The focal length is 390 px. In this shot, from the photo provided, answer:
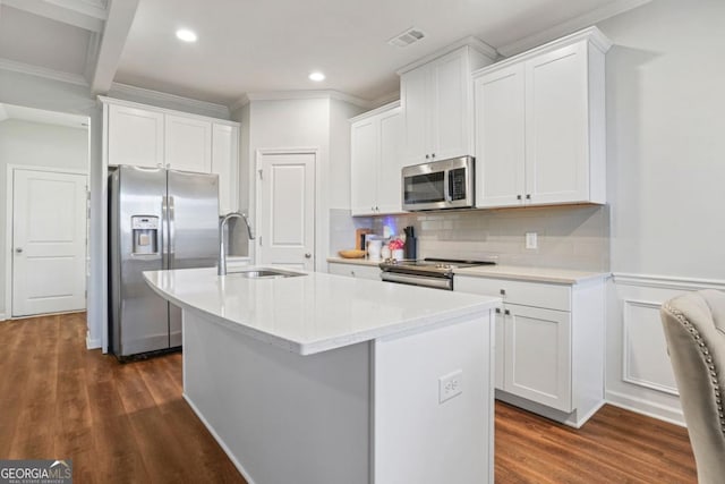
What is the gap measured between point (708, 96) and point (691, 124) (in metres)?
0.16

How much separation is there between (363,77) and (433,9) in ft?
4.15

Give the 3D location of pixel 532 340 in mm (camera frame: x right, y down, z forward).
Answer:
(1048, 606, 2369)

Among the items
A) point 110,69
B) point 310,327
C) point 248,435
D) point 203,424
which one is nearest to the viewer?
point 310,327

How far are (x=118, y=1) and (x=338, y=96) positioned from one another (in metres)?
2.26

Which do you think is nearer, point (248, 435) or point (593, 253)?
point (248, 435)

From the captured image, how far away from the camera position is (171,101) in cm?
427

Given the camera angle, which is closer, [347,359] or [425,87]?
[347,359]

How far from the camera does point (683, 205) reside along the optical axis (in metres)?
2.31

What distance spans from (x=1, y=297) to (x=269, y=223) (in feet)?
12.6

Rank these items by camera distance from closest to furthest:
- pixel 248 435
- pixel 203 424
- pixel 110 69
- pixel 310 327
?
pixel 310 327 < pixel 248 435 < pixel 203 424 < pixel 110 69

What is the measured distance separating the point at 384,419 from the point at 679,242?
2285 mm

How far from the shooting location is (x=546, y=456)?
1.96 metres

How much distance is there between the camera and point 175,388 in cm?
286

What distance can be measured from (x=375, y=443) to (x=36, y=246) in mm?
6096

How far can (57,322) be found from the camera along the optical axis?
4.93 m

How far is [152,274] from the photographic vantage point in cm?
225

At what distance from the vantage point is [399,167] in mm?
3631

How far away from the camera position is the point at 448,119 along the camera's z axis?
3172 millimetres

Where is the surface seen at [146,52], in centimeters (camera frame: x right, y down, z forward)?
(-182, -159, 325)

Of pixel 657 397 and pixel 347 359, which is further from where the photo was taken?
pixel 657 397

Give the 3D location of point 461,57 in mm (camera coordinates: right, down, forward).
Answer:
(783, -1459, 3047)

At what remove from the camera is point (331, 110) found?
162 inches
